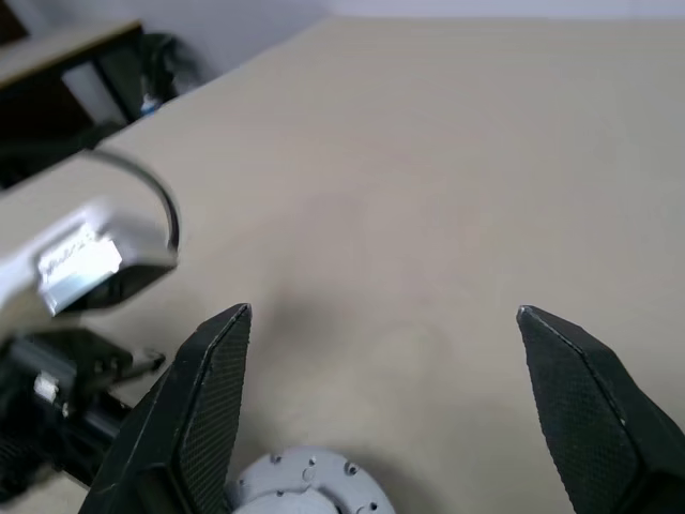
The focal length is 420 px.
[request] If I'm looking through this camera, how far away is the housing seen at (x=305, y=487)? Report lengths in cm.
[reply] 16.2 centimeters
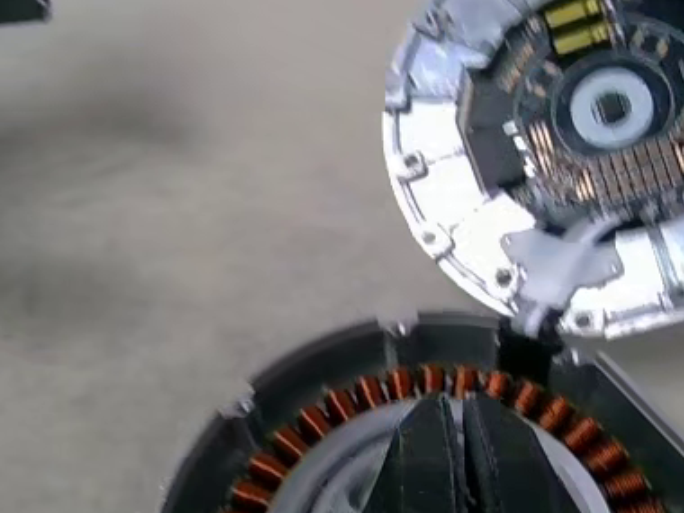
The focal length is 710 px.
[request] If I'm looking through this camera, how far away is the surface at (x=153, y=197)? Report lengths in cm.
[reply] 19.8 centimeters
